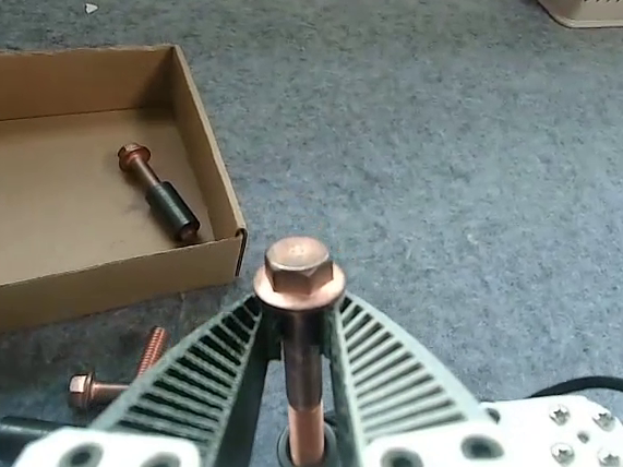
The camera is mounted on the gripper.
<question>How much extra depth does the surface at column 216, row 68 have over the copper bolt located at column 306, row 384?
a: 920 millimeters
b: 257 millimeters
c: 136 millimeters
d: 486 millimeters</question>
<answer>b</answer>
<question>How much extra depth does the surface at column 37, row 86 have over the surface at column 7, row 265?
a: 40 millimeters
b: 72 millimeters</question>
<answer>a</answer>
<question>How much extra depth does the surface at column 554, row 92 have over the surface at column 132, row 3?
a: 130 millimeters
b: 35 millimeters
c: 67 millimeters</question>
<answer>c</answer>
